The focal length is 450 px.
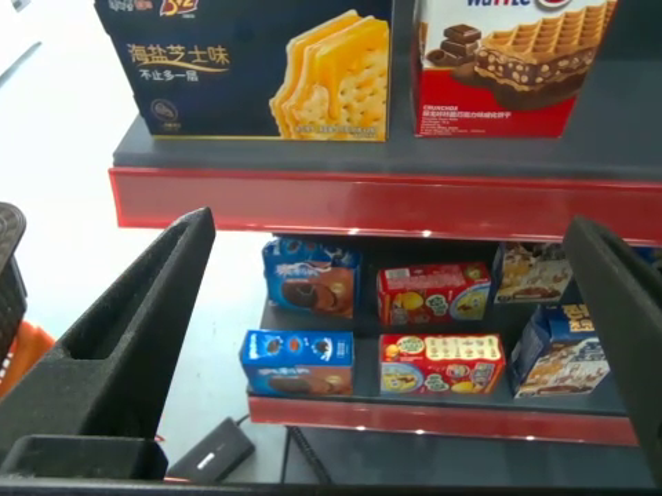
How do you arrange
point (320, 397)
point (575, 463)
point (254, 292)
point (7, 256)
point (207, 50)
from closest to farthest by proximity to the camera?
1. point (207, 50)
2. point (7, 256)
3. point (320, 397)
4. point (575, 463)
5. point (254, 292)

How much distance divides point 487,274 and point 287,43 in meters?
0.43

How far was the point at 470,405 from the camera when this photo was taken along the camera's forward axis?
0.54m

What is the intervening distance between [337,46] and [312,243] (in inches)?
15.06

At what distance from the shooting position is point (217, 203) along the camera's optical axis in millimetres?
282

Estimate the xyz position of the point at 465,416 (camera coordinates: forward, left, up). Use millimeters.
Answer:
(549, -167, -210)

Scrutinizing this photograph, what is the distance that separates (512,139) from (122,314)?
25.3 cm

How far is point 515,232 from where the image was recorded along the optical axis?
0.899ft

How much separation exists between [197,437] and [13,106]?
170.0 cm

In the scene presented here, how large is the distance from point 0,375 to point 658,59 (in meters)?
0.54

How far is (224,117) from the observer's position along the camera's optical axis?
0.28 meters

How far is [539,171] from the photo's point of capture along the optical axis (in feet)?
0.85

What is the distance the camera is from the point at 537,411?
1.747ft

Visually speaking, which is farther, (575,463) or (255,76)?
(575,463)

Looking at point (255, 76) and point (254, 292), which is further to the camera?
point (254, 292)

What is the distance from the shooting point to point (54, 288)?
1.35m

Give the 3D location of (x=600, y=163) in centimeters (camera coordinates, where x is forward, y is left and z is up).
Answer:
(26.0, -16.0, 5.0)

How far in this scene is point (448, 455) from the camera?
2.718ft

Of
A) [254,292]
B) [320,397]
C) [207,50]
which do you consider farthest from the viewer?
[254,292]

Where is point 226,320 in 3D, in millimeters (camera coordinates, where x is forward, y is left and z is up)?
(1244, 282, -198)

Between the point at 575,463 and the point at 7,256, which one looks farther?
the point at 575,463

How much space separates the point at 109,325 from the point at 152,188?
0.21 m

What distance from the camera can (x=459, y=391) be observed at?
0.55m
